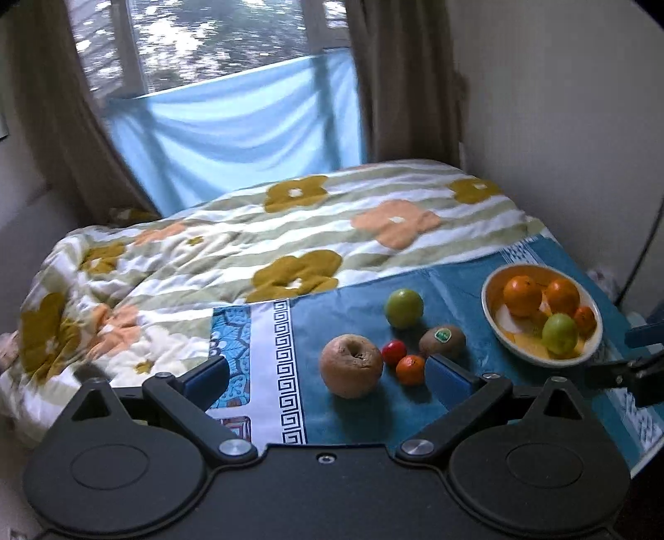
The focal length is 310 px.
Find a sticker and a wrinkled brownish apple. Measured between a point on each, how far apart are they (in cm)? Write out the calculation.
Sticker: pixel (443, 334), depth ≈ 36.0 cm
Wrinkled brownish apple: pixel (351, 362), depth ≈ 32.3 cm
Gap across the image ≈ 11.9 cm
Depth gap = 36.0 - 32.3 = 3.7 cm
Straight-line distance = sqrt(gap across the image^2 + depth gap^2) = sqrt(11.9^2 + 3.7^2) = 12.5 cm
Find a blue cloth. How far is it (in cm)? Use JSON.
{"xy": [197, 143], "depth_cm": 140.9}
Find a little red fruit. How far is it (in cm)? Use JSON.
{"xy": [395, 349], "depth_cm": 37.0}
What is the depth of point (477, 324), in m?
0.41
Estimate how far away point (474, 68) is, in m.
1.06
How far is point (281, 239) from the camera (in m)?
1.02
